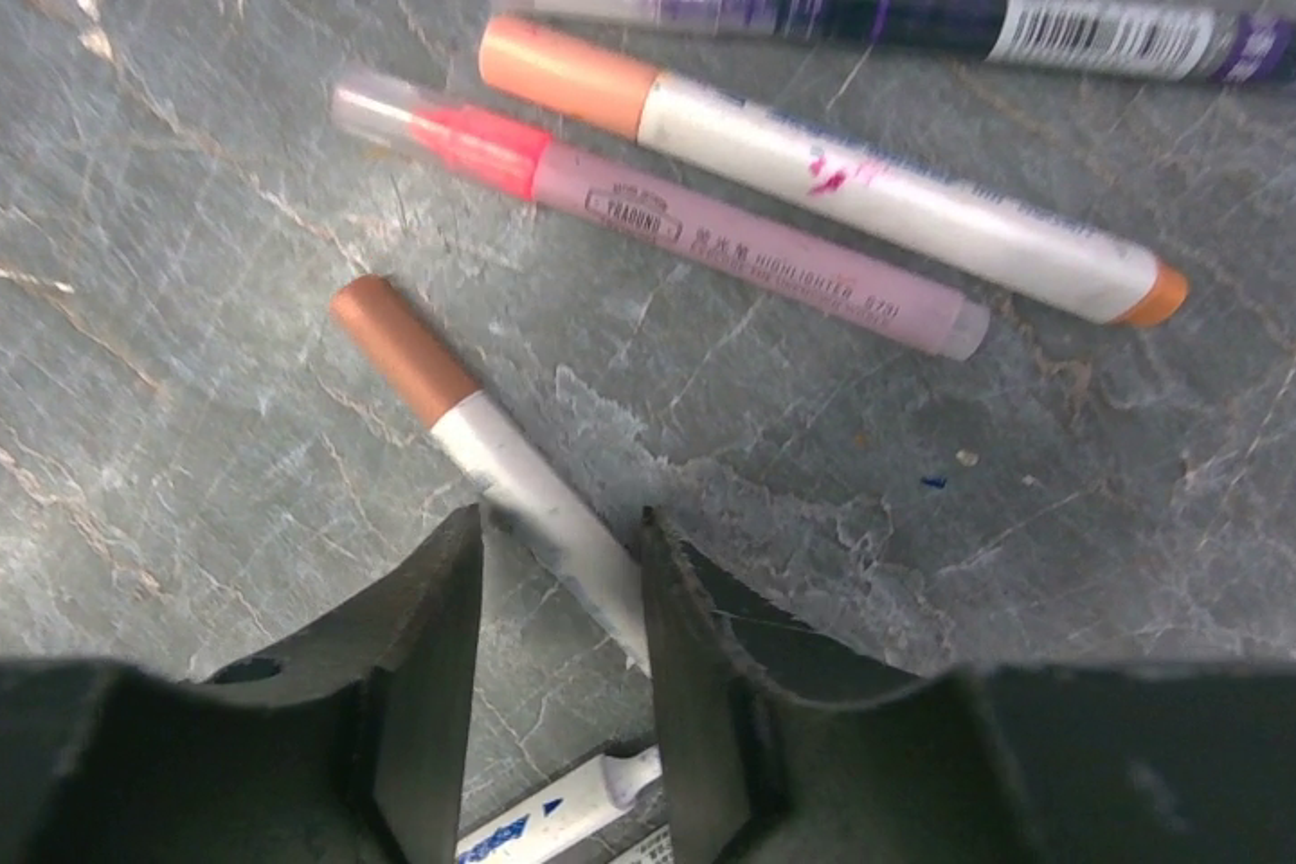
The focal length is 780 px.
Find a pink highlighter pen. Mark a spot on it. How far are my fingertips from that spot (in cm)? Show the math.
Where the fingertips would meet: at (562, 522), depth: about 15.0 cm
Pink highlighter pen: at (486, 144), depth: about 13.6 cm
Forward = object depth - fingertip depth = 13.6 - 15.0 = -1.4 cm
Right of the fingertips: about -1.3 cm
Down from the fingertips: about -6.8 cm
Distance = sqrt(forward^2 + right^2 + down^2) = sqrt((-1.4)^2 + (-1.3)^2 + (-6.8)^2) = 7.1 cm
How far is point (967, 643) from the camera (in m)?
0.15
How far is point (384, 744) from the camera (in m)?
0.07
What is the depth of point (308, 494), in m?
0.16
